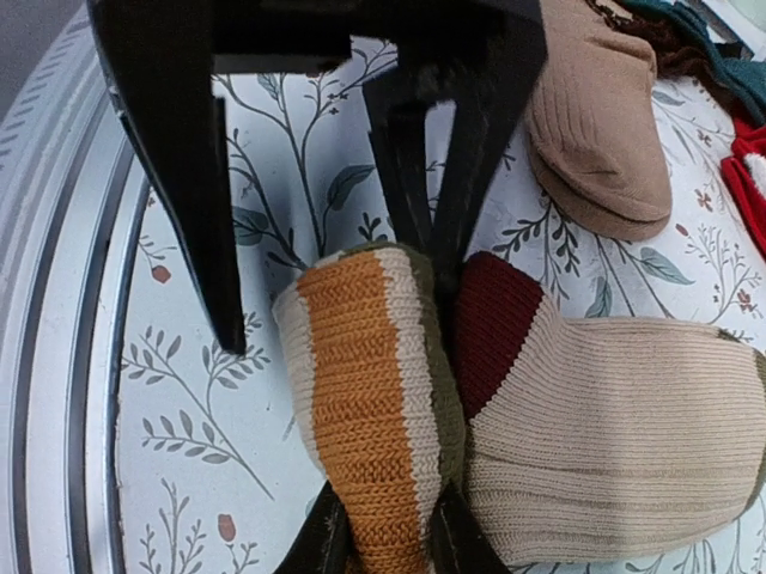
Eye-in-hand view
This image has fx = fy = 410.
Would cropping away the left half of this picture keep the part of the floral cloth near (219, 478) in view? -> No.
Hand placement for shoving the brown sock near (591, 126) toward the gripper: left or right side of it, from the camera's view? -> Right.
